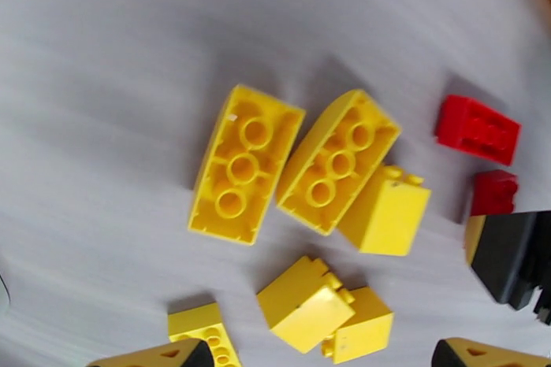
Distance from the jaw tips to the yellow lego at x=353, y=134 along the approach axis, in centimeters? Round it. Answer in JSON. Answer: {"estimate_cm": 10}
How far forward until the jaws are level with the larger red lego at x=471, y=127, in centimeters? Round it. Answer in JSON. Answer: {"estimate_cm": 12}
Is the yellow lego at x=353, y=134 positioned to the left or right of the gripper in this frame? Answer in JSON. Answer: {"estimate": "right"}
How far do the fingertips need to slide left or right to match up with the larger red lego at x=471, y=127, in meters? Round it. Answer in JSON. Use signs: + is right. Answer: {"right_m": 0.09}
